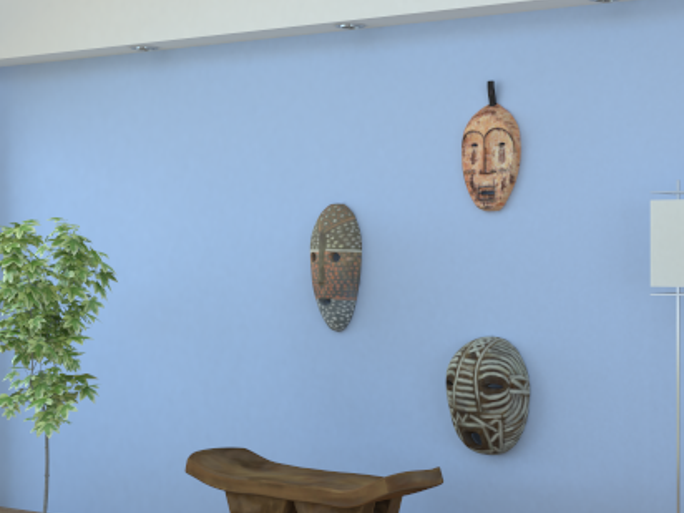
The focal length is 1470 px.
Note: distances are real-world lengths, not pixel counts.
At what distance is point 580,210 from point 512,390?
738mm

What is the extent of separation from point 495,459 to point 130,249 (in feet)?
7.26

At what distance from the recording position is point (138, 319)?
277 inches

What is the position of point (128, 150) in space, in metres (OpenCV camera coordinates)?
(-0.98, -0.50, 7.07)

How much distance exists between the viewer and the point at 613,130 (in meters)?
5.40

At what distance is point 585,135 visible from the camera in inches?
216

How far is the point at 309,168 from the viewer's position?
6.35 meters

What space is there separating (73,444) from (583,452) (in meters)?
2.85

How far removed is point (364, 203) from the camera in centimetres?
616

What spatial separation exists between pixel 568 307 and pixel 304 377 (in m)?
1.36

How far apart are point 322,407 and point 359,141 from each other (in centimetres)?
114

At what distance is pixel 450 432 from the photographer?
232 inches

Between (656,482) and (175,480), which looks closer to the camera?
(656,482)

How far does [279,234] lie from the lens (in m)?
6.46

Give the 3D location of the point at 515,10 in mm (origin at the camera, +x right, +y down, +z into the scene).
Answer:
(665, -946, 5632)

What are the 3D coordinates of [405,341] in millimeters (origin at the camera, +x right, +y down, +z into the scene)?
(262, 345, 6023)

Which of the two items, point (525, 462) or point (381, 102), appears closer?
point (525, 462)

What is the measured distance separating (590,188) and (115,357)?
8.83ft

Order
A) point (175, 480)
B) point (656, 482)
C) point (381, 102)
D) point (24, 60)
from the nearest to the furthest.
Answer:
point (656, 482), point (381, 102), point (175, 480), point (24, 60)

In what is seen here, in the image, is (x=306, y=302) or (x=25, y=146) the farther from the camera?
(x=25, y=146)

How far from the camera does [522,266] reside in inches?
223

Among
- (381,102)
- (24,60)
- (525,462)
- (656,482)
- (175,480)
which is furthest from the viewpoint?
(24,60)

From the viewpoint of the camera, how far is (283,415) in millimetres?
6455
